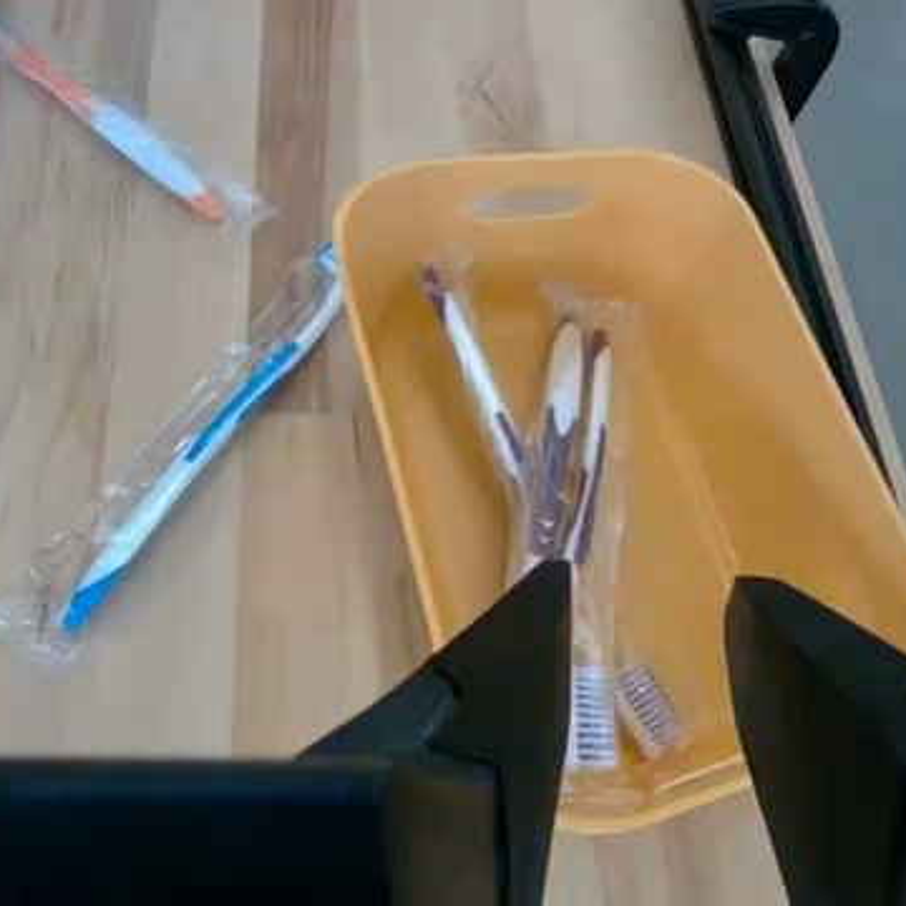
Distance of the orange tray seen at (776, 479) from the gripper fingertips?
A. 4.1 inches B. 14.0 inches C. 7.6 inches
C. 7.6 inches
